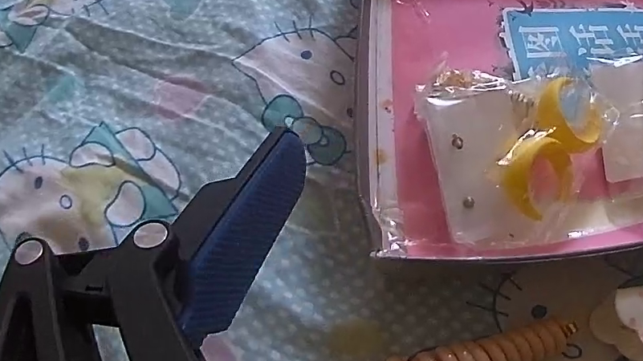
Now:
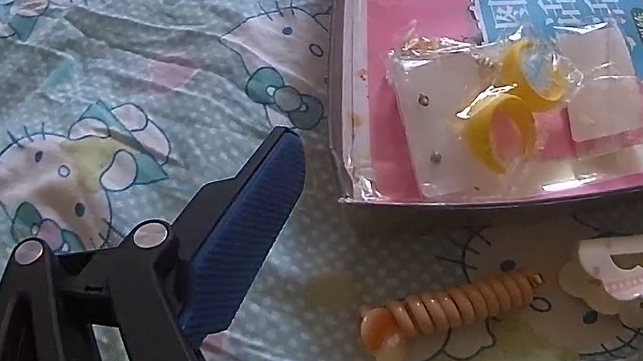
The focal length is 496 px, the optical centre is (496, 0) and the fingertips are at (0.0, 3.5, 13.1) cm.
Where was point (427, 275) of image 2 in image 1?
[456, 322]
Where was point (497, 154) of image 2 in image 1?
[534, 201]
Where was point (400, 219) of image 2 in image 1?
[430, 267]
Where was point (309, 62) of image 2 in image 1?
[330, 91]
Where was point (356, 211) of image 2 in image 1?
[386, 263]
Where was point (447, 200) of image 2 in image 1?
[480, 247]
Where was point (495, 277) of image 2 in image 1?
[528, 327]
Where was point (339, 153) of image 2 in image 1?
[366, 196]
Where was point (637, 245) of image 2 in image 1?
out of view
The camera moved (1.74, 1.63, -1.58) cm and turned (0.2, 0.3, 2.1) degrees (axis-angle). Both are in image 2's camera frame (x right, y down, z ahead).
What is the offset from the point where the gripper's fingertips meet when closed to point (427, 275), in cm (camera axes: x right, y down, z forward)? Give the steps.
In image 1: (456, 322)
Lens distortion: too large to triangulate
Depth ~ 19.0 cm
Right of the camera ~ -3.0 cm
Down from the camera ~ 11.9 cm
From the fingertips = (right, down, depth) - fingertips = (-3.0, 11.9, 19.0) - (0.0, 3.5, 13.1) = (-3.0, 8.4, 5.9) cm
Is that point where the fingertips would close? no
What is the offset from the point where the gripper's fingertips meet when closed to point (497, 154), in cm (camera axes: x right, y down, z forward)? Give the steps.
In image 1: (534, 201)
Lens distortion: too large to triangulate
Depth ~ 21.4 cm
Right of the camera ~ 0.0 cm
Down from the camera ~ 6.9 cm
From the fingertips = (right, down, depth) - fingertips = (0.0, 6.9, 21.4) - (0.0, 3.5, 13.1) = (0.0, 3.4, 8.3) cm
Is that point where the fingertips would close? no
